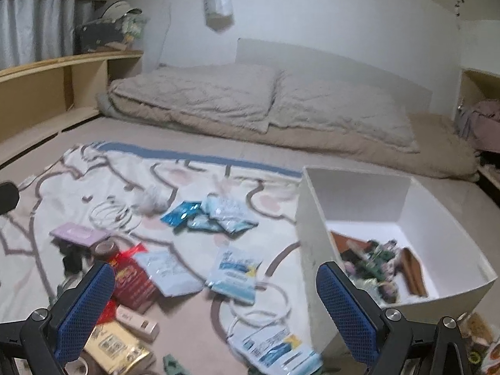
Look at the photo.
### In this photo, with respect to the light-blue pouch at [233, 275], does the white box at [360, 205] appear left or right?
right

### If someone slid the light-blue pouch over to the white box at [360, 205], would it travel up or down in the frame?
up

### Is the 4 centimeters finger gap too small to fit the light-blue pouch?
yes

